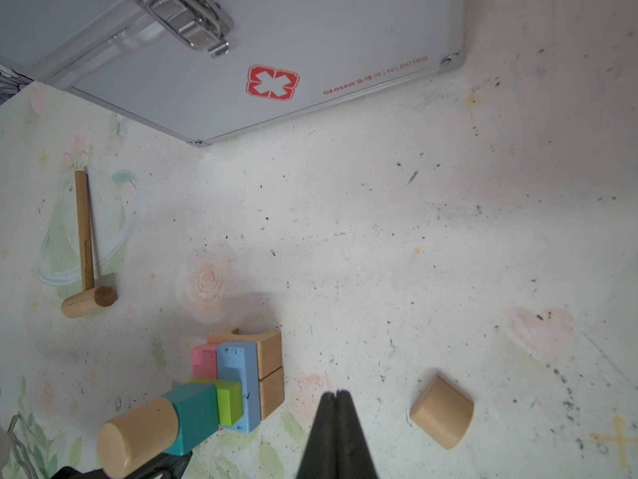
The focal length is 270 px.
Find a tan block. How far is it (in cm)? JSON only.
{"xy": [442, 410], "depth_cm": 17.5}
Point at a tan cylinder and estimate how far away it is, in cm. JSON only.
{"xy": [142, 431], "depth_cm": 15.0}
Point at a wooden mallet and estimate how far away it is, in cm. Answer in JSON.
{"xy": [94, 298], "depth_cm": 31.7}
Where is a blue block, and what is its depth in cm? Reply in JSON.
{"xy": [237, 355], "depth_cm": 20.5}
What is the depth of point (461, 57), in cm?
17.4
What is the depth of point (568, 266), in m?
0.16
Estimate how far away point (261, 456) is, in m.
0.25
